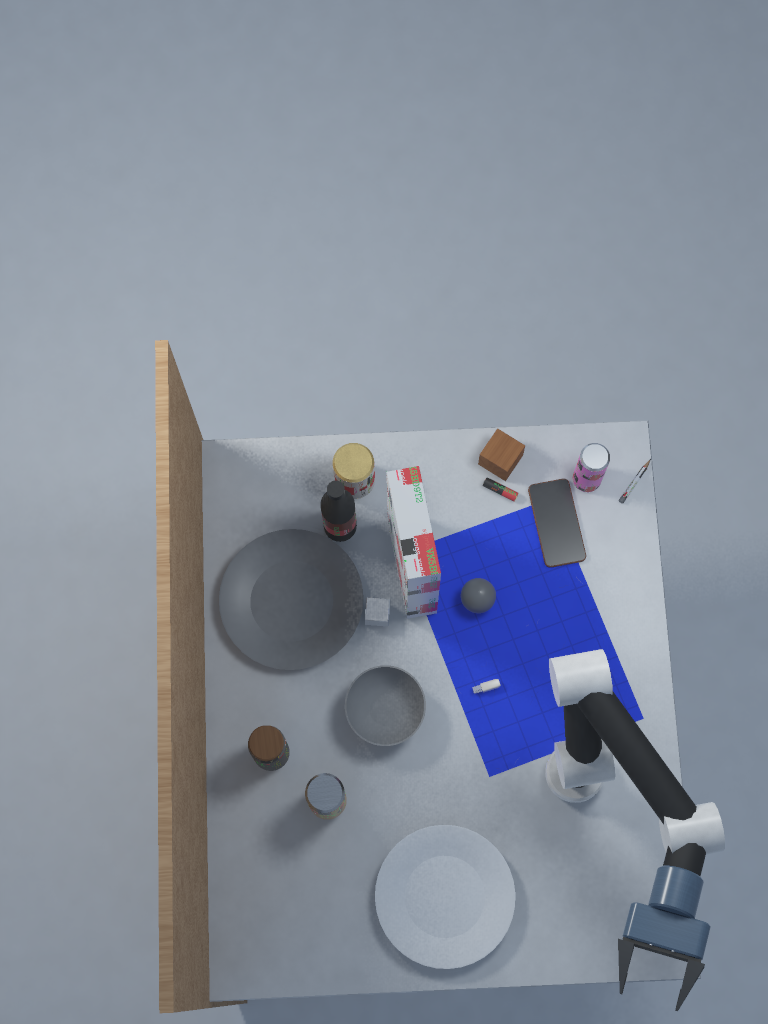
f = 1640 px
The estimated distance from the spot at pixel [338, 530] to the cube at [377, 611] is sixteen centimetres.
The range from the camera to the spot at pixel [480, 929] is two hundred seventy-seven centimetres.
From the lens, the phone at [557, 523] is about two hundred ninety-six centimetres away.
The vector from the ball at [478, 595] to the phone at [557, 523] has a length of twenty-one centimetres.
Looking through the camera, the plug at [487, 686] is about two hundred eighty-eight centimetres away.
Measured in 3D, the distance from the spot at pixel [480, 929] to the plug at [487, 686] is forty-one centimetres.
